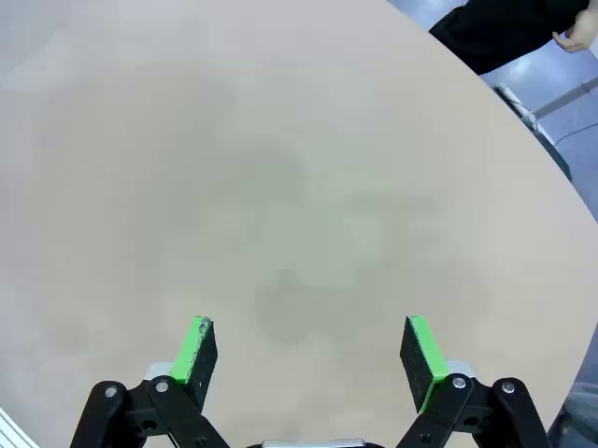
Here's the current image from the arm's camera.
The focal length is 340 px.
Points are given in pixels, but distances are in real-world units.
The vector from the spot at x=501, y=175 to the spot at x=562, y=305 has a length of 17.5 centimetres.
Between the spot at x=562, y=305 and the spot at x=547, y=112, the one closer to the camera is the spot at x=562, y=305.
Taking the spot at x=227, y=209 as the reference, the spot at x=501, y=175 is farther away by 4.9 centimetres.
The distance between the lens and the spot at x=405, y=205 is 27.9 centimetres.
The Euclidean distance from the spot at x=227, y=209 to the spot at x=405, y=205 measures 14.8 centimetres.
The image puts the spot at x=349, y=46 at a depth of 28.9 centimetres.
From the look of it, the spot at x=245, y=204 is 25.6 centimetres from the camera.
